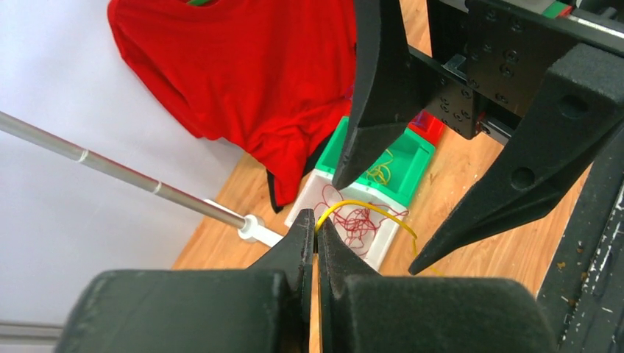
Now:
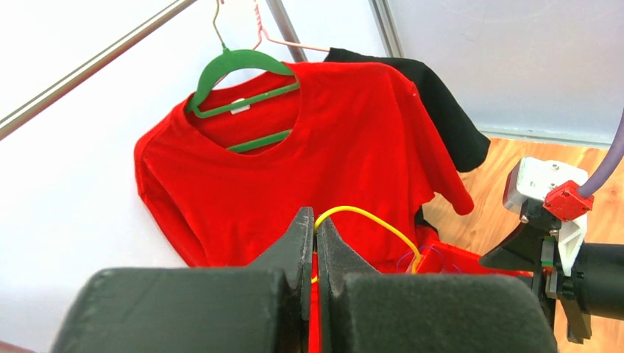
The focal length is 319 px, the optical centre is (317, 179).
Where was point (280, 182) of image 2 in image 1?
[238, 31]
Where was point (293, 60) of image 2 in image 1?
out of view
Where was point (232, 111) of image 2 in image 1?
out of view
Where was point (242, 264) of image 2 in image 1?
[222, 114]
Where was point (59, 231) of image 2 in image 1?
[68, 92]
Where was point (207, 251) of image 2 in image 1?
[191, 104]
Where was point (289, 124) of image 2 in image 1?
out of view
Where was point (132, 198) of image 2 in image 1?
[118, 63]
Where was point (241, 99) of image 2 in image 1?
out of view
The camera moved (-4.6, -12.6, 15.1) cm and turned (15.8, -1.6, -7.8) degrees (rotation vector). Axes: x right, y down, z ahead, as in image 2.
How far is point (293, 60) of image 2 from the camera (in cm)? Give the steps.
Same point in image 1: out of view, so can't triangulate
Estimated depth ≈ 49.2 cm
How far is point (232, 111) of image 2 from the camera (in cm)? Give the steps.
Same point in image 1: out of view, so can't triangulate
Estimated depth ≈ 43.2 cm
